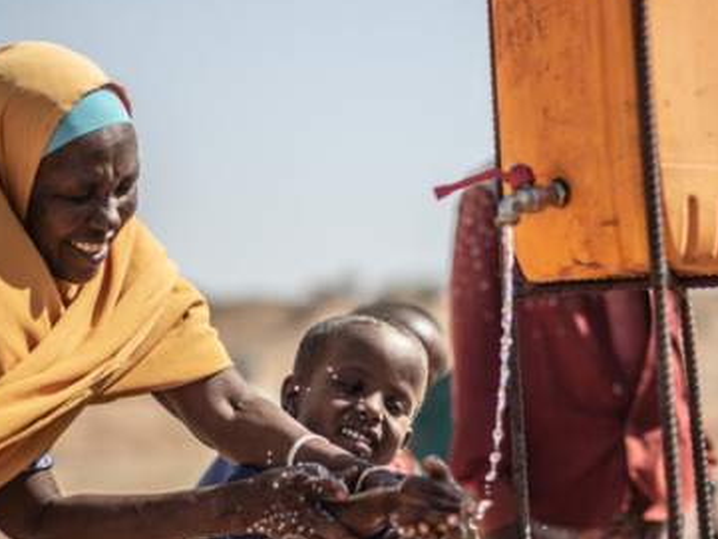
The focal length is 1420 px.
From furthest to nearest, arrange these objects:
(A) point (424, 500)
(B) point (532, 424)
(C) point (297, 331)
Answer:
(C) point (297, 331) → (B) point (532, 424) → (A) point (424, 500)

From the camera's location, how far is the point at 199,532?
2.75m

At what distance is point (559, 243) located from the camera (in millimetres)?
2760

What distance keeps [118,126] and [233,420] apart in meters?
0.66

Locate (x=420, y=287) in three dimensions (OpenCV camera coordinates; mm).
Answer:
(1667, 482, 38347)

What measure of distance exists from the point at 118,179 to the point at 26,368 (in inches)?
16.4

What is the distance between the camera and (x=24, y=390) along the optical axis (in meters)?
2.69

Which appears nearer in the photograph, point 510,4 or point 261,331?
point 510,4

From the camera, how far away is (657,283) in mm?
2548

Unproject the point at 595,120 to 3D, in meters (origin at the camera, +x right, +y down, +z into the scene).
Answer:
(0.44, -0.28, 2.64)

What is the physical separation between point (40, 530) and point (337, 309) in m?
30.1

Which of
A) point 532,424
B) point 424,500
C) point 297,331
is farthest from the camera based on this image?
point 297,331

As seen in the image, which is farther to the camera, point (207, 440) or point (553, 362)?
point (553, 362)

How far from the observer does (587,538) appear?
4019mm

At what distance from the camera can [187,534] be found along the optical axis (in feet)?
9.01

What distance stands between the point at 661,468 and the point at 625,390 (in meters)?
0.24

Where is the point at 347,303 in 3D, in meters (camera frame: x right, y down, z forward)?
(-0.28, 0.83, 34.84)

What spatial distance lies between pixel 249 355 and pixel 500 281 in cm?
2796

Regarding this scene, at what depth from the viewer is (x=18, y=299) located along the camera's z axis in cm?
277

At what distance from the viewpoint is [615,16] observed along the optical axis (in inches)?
103

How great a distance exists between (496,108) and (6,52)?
3.31ft

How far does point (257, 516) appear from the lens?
8.97ft
